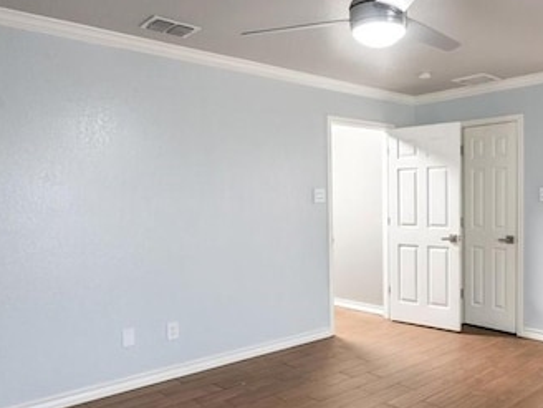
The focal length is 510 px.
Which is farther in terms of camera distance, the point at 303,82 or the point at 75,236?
the point at 303,82

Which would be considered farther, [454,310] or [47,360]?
[454,310]

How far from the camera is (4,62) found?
11.2ft

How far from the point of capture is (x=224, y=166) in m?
4.22

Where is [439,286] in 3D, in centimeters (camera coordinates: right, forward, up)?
(169, 485, -82)

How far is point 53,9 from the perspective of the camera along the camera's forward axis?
10.8ft

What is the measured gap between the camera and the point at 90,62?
368 cm

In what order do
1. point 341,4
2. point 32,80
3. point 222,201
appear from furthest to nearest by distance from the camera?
point 222,201
point 32,80
point 341,4

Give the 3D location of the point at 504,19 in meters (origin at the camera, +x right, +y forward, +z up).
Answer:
(1.46, 3.00, 1.16)

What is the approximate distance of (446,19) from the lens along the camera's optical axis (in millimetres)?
3080

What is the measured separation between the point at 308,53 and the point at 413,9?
1.12 metres

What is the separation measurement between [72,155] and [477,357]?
3.38m

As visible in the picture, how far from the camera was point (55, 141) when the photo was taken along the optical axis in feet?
11.7

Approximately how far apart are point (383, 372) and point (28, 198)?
2.68 meters

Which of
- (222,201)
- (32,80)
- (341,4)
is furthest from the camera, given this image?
(222,201)

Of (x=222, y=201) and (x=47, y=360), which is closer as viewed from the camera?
(x=47, y=360)

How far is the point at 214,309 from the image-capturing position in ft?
13.7

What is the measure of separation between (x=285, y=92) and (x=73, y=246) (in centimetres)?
211

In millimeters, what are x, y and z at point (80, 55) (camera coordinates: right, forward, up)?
(-1203, 3645, 961)

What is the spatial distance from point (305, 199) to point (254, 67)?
1.22m

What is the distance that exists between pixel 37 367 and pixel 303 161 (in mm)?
2530

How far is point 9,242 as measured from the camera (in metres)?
3.40

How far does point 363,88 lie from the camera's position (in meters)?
5.04
